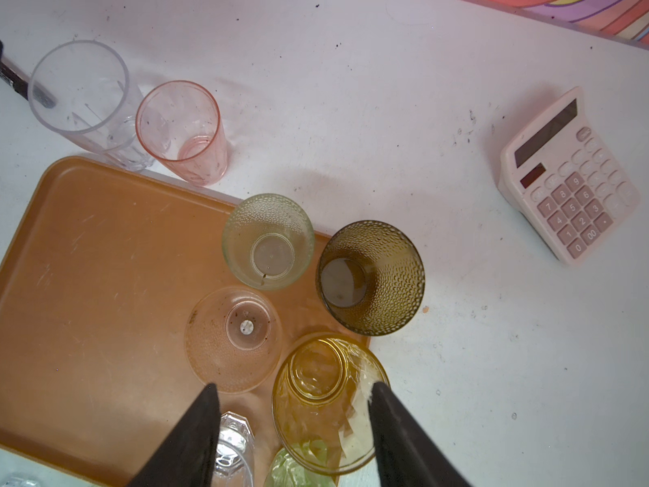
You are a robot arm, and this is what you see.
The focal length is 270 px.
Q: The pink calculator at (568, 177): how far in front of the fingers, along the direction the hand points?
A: 224 mm.
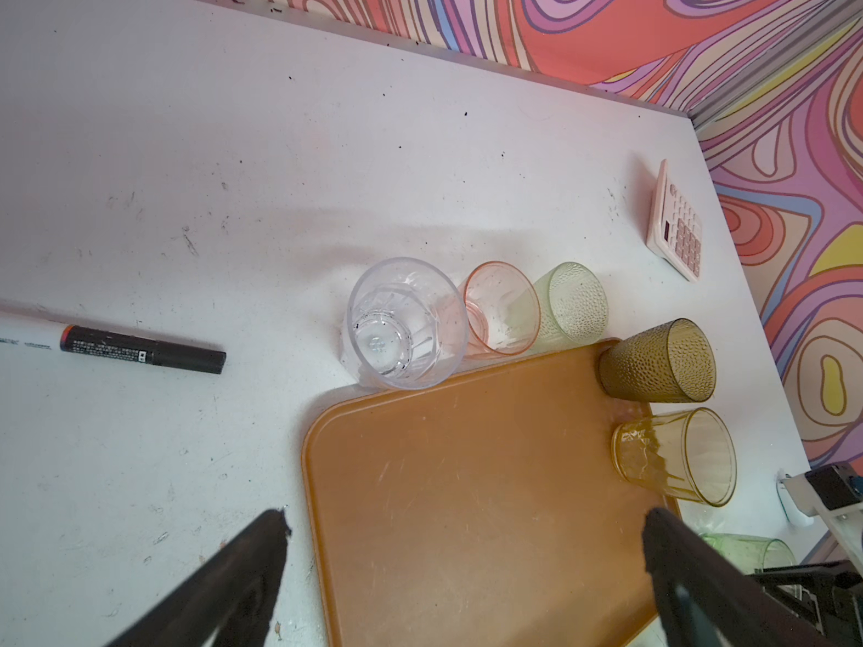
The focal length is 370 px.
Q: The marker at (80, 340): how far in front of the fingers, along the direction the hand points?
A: 133 mm.
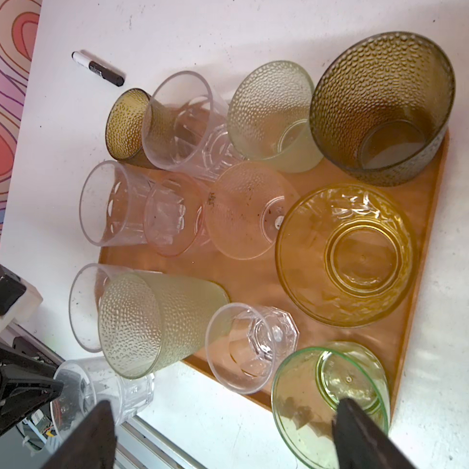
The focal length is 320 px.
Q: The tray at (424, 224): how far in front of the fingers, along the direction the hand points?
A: 163 mm.
